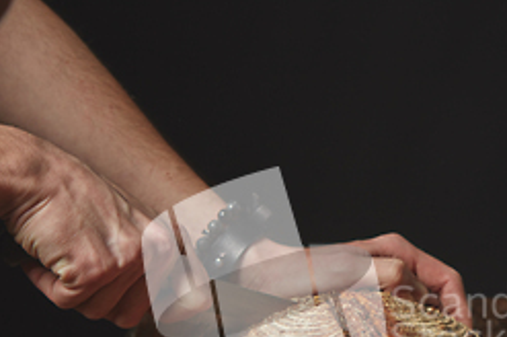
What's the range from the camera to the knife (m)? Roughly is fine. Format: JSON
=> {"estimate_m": 1.06}
